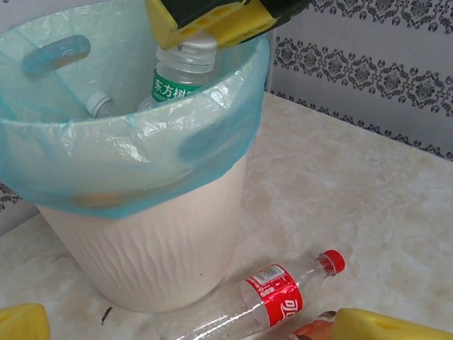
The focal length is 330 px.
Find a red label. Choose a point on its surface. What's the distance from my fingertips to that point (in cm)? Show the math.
Where the fingertips would meet: pixel (190, 322), depth: about 9.4 cm
Red label: pixel (279, 292), depth: about 36.4 cm
Forward = object depth - fingertip depth = 36.4 - 9.4 = 27.0 cm
Right of the fingertips: about 10.1 cm
Down from the fingertips: about 6.5 cm
Straight-line distance = sqrt(forward^2 + right^2 + down^2) = sqrt(27.0^2 + 10.1^2 + 6.5^2) = 29.6 cm
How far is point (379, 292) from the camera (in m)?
0.42
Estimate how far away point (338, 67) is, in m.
0.69
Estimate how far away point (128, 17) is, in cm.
38.2
